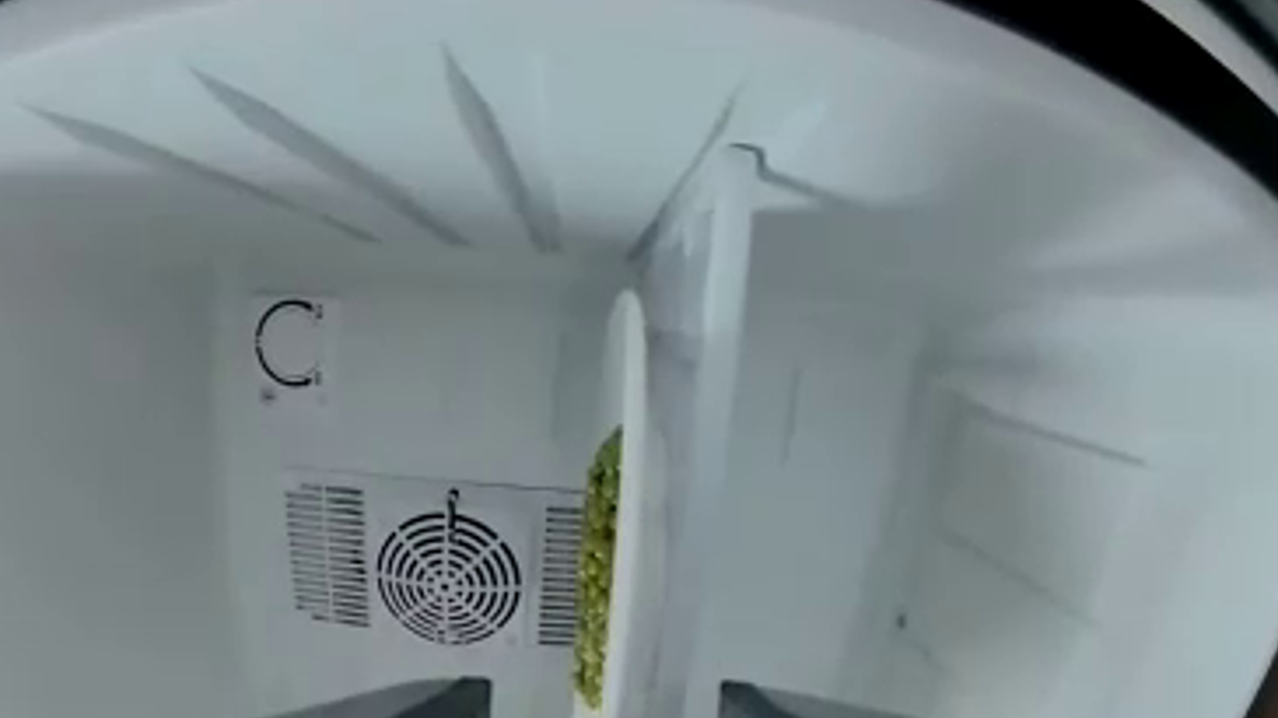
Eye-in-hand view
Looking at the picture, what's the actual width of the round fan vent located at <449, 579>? 8.3 cm
